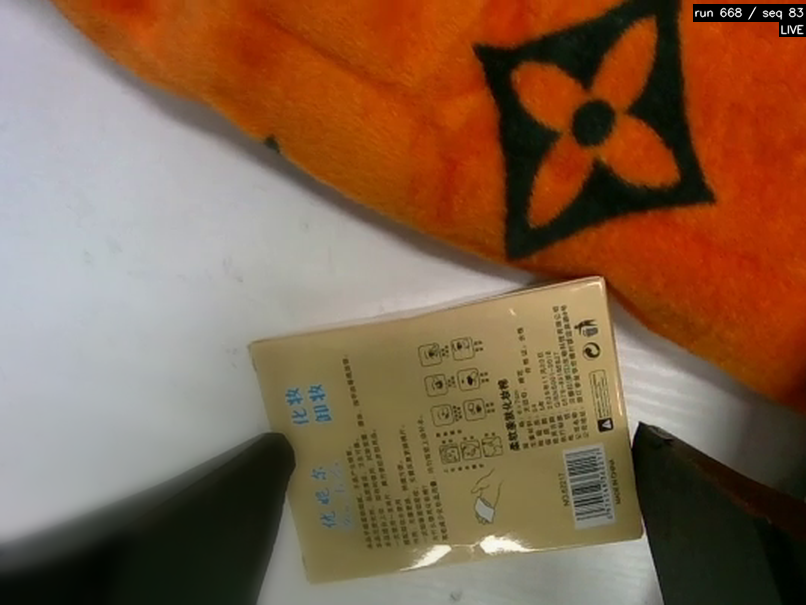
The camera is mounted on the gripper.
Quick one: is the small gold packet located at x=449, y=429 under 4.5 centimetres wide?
No
